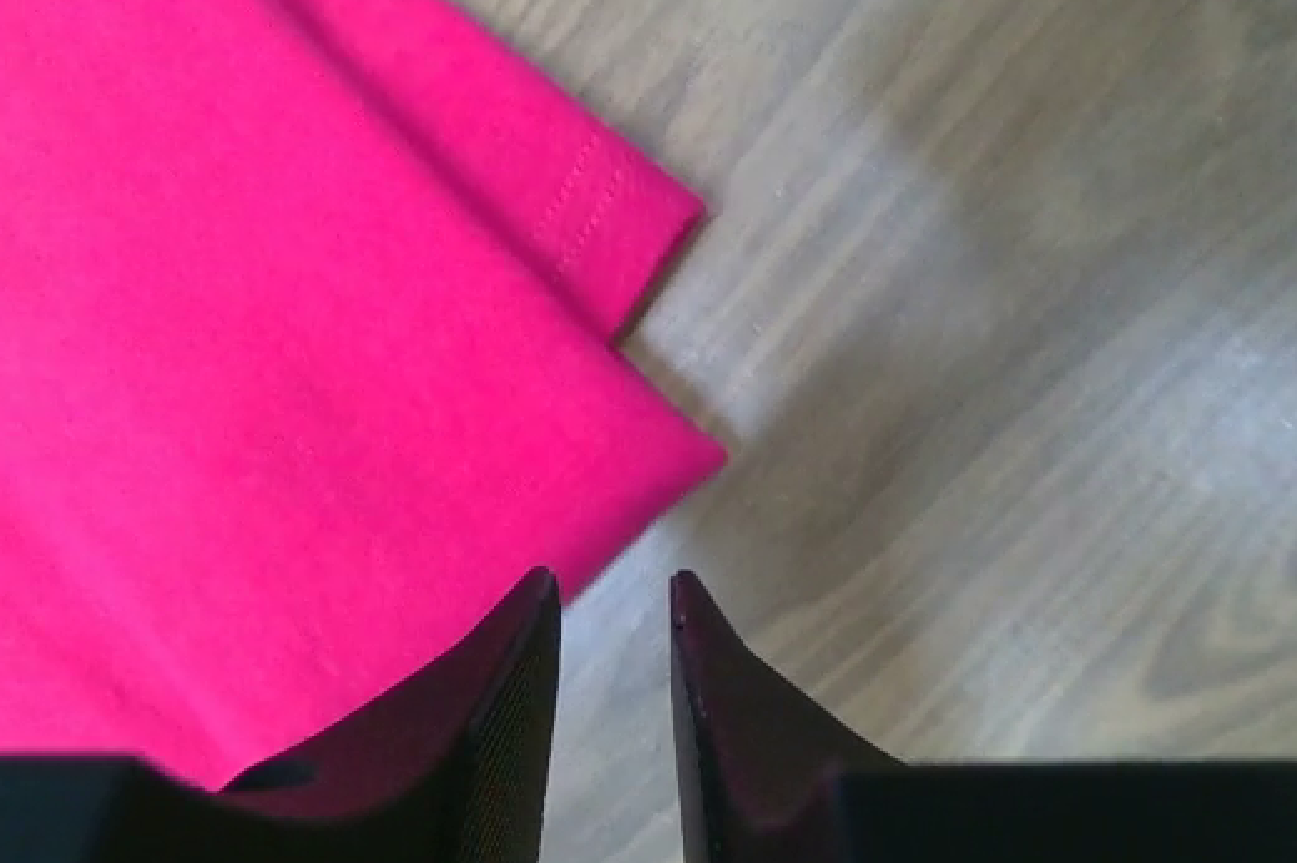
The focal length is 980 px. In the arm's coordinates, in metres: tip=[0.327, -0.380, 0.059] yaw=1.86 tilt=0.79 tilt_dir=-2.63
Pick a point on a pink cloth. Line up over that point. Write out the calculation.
Pink cloth: pixel (240, 268)
Where the gripper would land: (661, 545)
Error right in the image ≈ -0.071 m
Error up in the image ≈ 0.051 m
Image right, in the arm's axes = (cos(yaw), sin(yaw)) = (cos(1.86), sin(1.86)) = (-0.285, 0.958)
Image up, in the arm's axes = (-sin(yaw), cos(yaw)) = (-0.958, -0.285)
Move = error right × image right + error up × image up = -0.071 × (-0.285, 0.958) + 0.051 × (-0.958, -0.285) = (-0.029, -0.083) m
New position = tip + move = (0.327, -0.380) + (-0.029, -0.083) = (0.298, -0.463) m
Length of the move = √((-0.029)² + (-0.083)²) = 0.088 m
Lined up before the move (within 0.02 m)? 0.088 ≥ 0.02, so no
